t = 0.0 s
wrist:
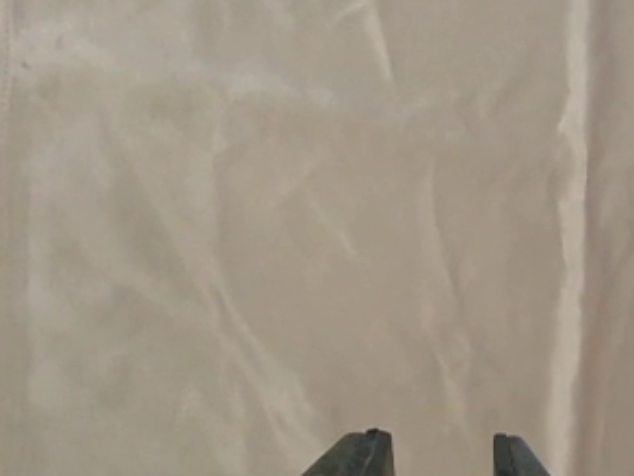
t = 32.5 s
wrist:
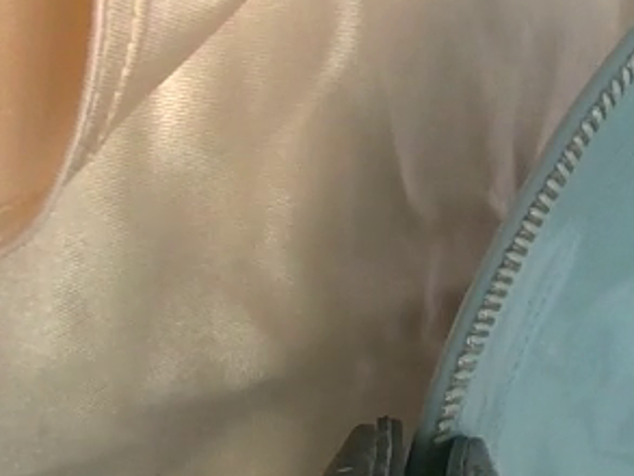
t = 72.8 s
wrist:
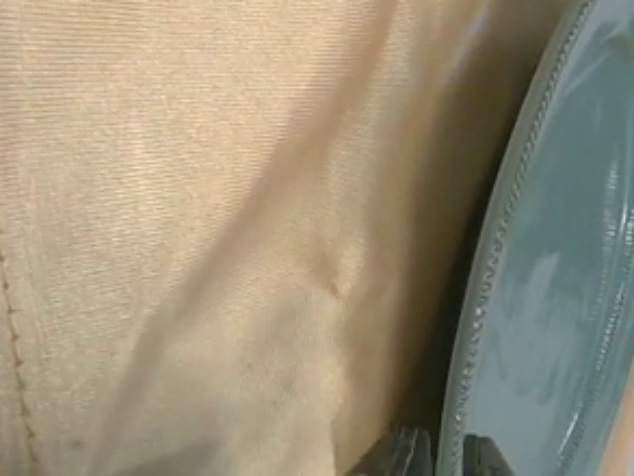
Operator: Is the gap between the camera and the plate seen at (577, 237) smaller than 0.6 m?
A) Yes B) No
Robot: A
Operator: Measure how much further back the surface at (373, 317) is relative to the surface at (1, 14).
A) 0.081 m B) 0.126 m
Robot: A
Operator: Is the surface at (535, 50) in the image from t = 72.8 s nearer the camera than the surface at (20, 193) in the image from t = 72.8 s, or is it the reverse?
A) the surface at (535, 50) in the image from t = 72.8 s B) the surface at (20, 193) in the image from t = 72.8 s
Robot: B
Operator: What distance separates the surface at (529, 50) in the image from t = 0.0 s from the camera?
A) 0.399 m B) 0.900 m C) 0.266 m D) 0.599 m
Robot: A
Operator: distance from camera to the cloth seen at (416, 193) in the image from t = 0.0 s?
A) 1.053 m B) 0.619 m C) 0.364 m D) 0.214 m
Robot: C
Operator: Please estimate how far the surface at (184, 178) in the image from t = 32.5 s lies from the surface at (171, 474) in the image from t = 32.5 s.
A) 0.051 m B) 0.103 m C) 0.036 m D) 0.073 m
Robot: A
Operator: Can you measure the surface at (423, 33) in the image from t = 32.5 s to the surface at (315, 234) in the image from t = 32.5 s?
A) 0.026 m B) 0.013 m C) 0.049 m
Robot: C
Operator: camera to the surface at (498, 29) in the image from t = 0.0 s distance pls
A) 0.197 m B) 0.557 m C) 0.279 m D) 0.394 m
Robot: D
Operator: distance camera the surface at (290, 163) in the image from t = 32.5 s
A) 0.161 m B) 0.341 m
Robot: A
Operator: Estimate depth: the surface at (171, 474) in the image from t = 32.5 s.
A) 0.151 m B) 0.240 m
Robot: A
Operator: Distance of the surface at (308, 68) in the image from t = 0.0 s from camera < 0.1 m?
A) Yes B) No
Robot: B
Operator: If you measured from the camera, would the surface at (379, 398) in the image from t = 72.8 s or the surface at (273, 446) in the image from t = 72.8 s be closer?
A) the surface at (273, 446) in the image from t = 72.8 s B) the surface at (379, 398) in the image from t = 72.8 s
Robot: A
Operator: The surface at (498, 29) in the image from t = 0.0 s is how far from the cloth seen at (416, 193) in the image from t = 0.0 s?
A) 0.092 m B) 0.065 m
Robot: A
